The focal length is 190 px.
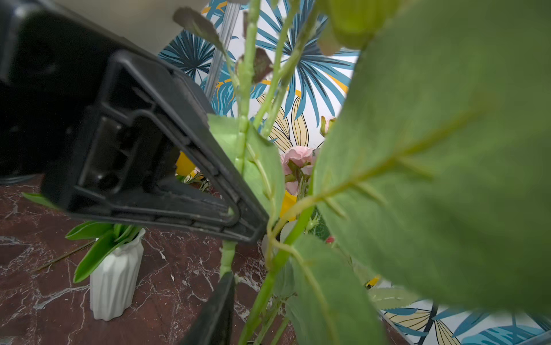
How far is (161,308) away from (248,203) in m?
0.419

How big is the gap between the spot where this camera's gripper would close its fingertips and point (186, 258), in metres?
0.439

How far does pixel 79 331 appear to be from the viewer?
0.988 ft

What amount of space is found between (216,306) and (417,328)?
31.61 inches

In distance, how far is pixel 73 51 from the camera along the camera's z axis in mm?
55

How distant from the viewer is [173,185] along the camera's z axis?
106mm

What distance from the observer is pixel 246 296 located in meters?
0.455

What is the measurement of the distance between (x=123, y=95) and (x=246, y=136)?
0.151 feet

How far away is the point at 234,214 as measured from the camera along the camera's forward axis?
0.084 metres

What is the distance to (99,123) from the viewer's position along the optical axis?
6.9 cm

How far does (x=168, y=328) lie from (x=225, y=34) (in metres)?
0.861

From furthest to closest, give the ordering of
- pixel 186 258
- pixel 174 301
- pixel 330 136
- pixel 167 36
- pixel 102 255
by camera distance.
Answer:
pixel 186 258, pixel 174 301, pixel 102 255, pixel 167 36, pixel 330 136

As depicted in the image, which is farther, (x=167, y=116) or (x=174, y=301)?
(x=174, y=301)

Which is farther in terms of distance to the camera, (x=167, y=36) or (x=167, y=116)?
(x=167, y=36)

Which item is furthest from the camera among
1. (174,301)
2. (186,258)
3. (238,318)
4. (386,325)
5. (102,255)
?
(386,325)

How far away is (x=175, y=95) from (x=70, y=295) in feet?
1.480

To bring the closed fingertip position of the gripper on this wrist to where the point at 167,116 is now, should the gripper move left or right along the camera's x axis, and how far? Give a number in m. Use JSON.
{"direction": "left", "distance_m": 0.040}

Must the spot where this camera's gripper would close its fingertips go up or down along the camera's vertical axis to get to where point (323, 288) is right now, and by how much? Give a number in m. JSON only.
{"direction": "up", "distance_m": 0.019}

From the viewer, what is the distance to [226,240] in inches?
3.46

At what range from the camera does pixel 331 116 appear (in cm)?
62.5

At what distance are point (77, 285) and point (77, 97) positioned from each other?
44.4 centimetres

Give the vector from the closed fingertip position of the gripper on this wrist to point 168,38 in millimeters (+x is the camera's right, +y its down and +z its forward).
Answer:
(-55, -116, 8)

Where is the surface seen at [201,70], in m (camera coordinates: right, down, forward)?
(-0.286, -0.379, 0.791)

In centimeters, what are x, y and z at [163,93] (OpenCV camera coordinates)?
(-3.9, -2.6, 7.0)

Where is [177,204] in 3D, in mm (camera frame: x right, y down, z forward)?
(-43, 15, 88)

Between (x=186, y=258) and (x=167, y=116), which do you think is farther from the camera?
(x=186, y=258)

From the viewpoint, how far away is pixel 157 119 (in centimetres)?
7.2
